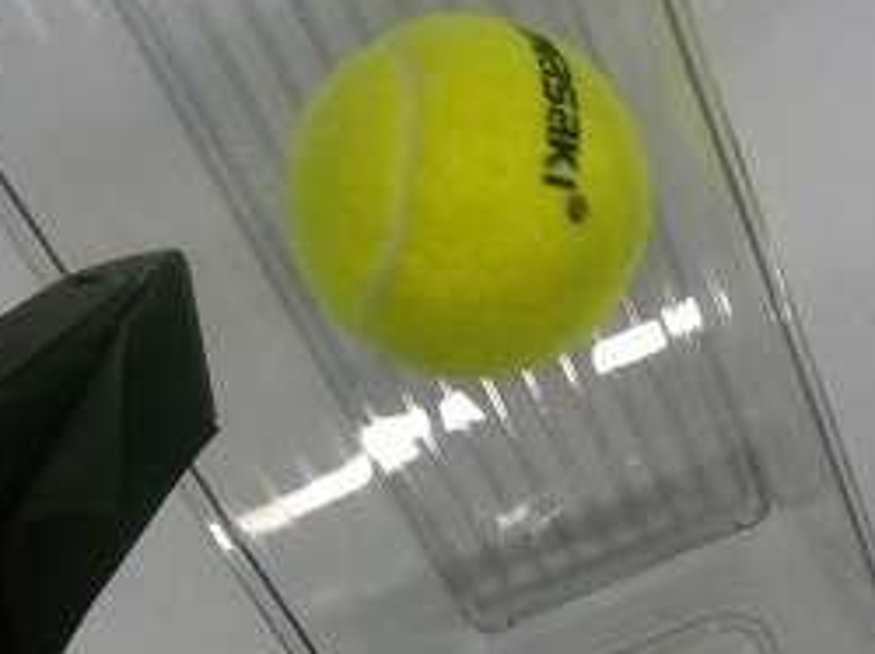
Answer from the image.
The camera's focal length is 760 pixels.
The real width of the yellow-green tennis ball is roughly 2.3 inches.
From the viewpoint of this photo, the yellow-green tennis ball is 4.5 inches away.
